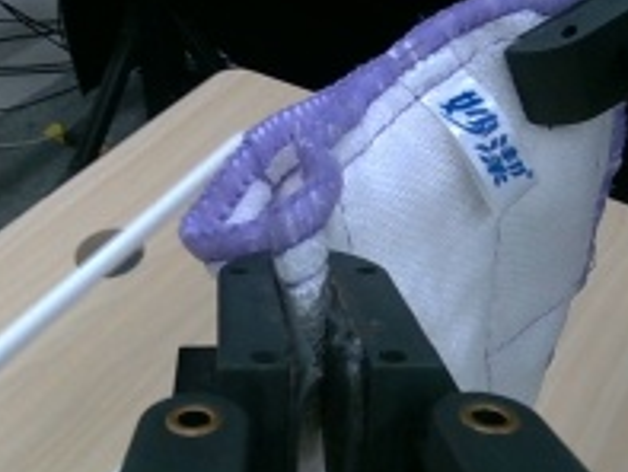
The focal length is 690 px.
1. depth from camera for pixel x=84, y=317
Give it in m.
0.433
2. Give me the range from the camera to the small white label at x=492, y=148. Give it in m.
0.140
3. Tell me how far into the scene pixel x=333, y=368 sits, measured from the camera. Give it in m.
0.086
